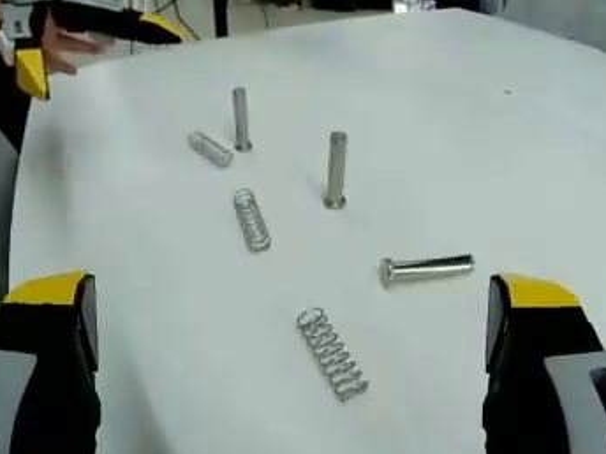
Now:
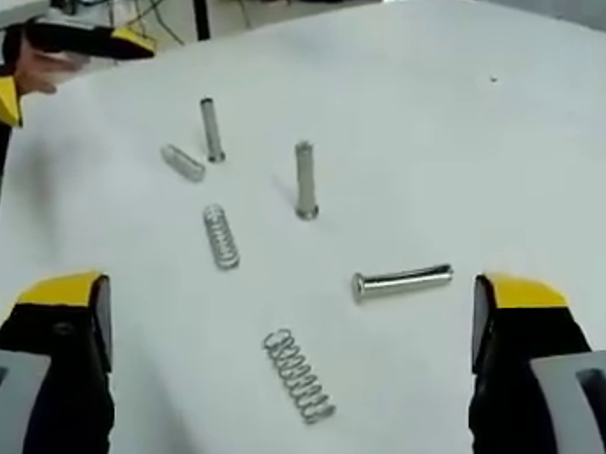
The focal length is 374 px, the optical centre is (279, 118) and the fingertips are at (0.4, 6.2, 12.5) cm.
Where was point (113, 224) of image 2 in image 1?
[138, 205]
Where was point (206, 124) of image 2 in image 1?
[237, 113]
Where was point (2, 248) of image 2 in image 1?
[17, 227]
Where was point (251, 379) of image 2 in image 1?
[283, 356]
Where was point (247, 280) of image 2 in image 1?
[277, 263]
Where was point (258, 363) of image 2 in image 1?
[290, 341]
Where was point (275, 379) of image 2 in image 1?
[308, 356]
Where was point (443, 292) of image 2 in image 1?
[466, 281]
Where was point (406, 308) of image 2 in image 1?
[431, 295]
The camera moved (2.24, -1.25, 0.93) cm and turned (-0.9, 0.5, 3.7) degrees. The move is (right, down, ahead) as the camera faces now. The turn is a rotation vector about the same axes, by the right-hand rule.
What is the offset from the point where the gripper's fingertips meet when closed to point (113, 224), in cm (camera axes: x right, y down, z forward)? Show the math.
In image 1: (138, 205)
Lens distortion: too large to triangulate
Estimated depth ≈ 26.3 cm
Right of the camera ≈ -12.9 cm
Down from the camera ≈ 8.3 cm
From the fingertips = (right, down, depth) − fingertips = (-12.9, 8.3, 26.3) − (0.4, 6.2, 12.5) = (-13.3, 2.1, 13.8) cm
Is that point where the fingertips would close? no
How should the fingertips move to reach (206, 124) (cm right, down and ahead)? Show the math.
In image 1: (237, 113)
Lens distortion: small
Without the rotation = (237, 113) rotated by (0.9, -0.5, -3.7) degrees = (233, 110)
Parallax in x = 233 − 206 = 27 px
Pixels from centre = 233 − 279 = -46 px
Depth = (focal length × move right − pixels from centre × move ahead) ÷ parallax = (374 × 2.24 − (-46) × 0.93) ÷ 27 = (837.76 − (-42.78)) ÷ 27 = 880.54 ÷ 27 = 32.6 cm
Right of the camera = (x − centre x) × depth ÷ focal length = (206 − 279) × 32.6 ÷ 374 = -6.4 cm
Down from the camera = (y − centre y) × depth ÷ focal length = (124 − 118) × 32.6 ÷ 374 = 0.5 cm
From the fingertips = (right, down, depth) − fingertips = (-6.4, 0.5, 32.6) − (0.4, 6.2, 12.5) = (-6.8, -5.7, 20.1) cm
Is that point where the fingertips would close? no
